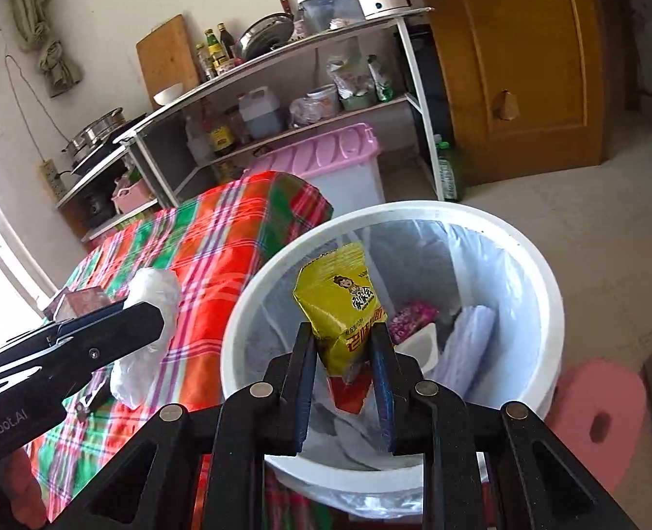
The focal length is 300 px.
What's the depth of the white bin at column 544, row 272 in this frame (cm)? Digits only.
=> 15.6
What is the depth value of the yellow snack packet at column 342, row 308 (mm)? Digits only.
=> 107
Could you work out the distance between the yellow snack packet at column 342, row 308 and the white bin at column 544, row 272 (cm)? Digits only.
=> 14.4
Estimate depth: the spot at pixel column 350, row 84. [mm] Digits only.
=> 988
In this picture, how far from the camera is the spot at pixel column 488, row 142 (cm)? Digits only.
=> 95.4
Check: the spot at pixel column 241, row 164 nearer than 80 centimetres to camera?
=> No.
